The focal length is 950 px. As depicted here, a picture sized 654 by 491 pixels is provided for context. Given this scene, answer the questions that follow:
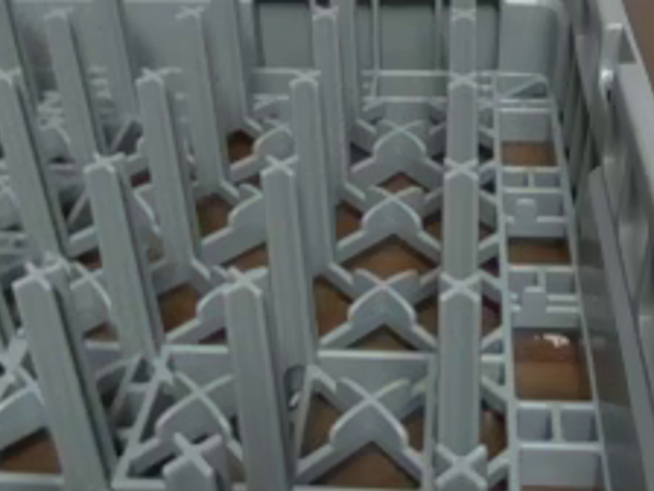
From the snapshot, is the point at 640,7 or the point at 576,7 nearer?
the point at 576,7

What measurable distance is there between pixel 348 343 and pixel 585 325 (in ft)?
0.28

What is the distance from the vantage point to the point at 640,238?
26.9 cm

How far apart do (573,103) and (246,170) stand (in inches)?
5.87

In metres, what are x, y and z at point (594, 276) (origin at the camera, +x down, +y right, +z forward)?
(0.011, 0.094, 0.331)

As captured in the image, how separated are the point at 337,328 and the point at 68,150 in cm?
18.1

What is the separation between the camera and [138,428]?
1.026 feet

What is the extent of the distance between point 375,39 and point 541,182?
124 mm

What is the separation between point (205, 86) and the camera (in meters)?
0.40

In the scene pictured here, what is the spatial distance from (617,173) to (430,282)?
87 millimetres

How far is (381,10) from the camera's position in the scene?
0.47 metres

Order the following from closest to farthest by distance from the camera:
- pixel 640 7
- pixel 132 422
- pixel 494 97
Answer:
1. pixel 132 422
2. pixel 494 97
3. pixel 640 7

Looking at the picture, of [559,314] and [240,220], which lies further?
[240,220]

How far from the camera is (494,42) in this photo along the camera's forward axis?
46.6 cm

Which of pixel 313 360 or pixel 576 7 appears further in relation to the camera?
pixel 576 7

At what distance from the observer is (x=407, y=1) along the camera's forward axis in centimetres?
46.4

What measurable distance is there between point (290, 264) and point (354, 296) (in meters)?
0.06

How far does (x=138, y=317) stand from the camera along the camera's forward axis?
33.2cm

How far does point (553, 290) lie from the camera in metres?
0.35

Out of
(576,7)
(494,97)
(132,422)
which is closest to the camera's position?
(132,422)

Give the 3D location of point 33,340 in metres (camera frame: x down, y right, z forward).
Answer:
(0.025, -0.078, 0.264)

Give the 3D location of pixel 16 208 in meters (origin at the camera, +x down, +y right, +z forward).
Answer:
(-0.016, -0.131, 0.410)

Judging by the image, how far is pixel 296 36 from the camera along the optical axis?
479mm
